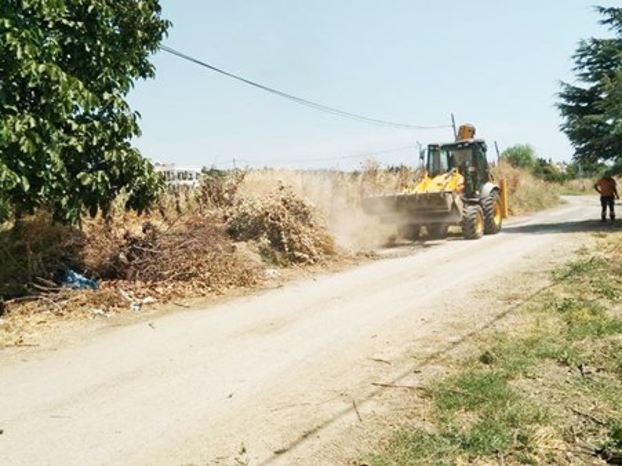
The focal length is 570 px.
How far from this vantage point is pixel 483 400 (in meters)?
4.81

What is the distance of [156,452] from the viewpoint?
4.22m

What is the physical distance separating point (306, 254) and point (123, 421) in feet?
29.0

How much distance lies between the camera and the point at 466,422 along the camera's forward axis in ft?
14.6

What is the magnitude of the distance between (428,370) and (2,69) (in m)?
7.19

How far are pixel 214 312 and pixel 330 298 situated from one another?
1962 mm

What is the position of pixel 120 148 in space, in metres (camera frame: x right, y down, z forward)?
(-3.38, -1.50, 10.18)

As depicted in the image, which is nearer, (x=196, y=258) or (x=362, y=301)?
(x=362, y=301)

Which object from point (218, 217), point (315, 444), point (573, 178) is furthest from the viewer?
point (573, 178)

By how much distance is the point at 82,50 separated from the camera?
9617 millimetres

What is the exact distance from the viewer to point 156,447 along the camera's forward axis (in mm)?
4308

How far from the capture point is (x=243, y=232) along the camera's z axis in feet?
45.7

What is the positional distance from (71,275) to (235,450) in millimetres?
7343

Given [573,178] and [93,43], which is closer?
[93,43]

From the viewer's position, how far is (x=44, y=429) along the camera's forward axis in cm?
470

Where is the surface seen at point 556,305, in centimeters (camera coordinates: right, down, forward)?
(347, 102, 806)

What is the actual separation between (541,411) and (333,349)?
8.55 feet

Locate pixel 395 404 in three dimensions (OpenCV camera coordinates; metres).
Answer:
(0.72, 1.47, 4.91)

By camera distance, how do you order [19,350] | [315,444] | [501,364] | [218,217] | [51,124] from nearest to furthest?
1. [315,444]
2. [501,364]
3. [19,350]
4. [51,124]
5. [218,217]

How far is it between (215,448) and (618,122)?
17.6 meters

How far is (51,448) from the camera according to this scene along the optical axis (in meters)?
4.34

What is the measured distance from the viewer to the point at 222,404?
511 centimetres

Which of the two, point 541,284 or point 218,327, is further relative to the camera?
point 541,284
